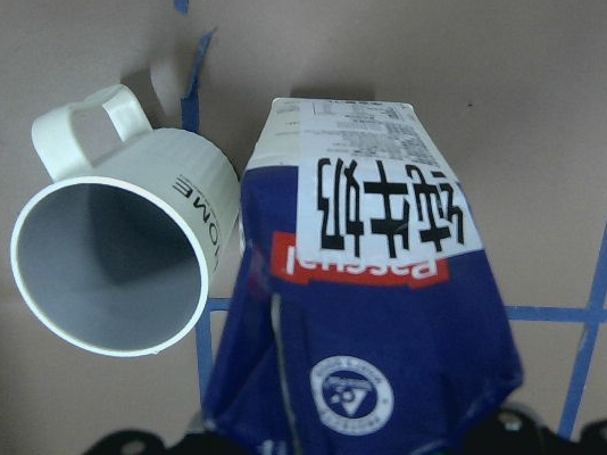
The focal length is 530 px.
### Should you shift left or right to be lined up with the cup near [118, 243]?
left

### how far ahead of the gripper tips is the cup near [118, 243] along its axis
around 126 millimetres

